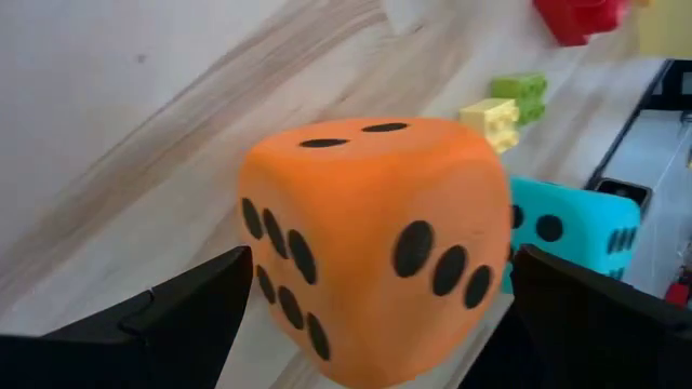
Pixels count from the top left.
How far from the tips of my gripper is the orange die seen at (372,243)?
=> approx. 23 mm
